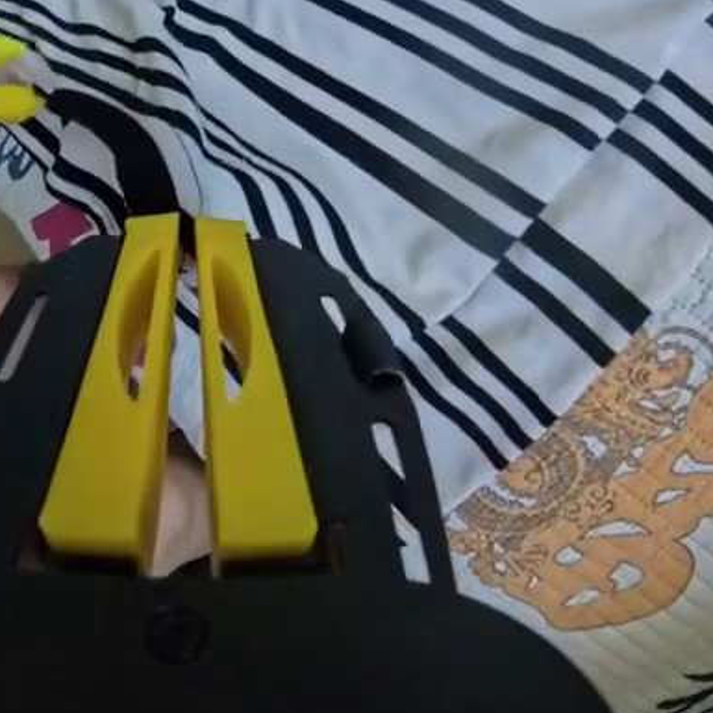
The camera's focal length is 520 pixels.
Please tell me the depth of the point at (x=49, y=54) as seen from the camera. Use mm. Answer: 278 mm.
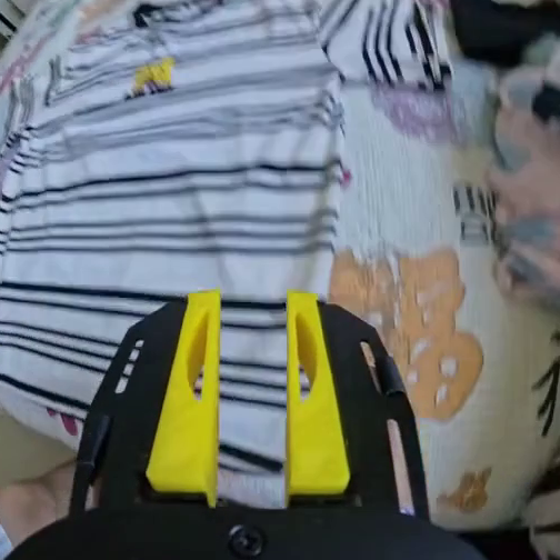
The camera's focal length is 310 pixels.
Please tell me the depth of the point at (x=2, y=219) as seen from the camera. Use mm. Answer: 373 mm.
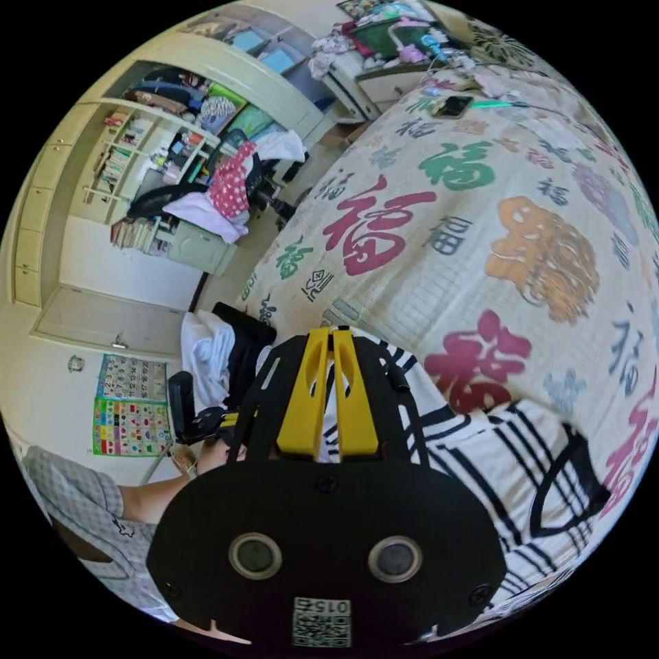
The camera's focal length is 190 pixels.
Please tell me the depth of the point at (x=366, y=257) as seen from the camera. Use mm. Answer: 286 mm.
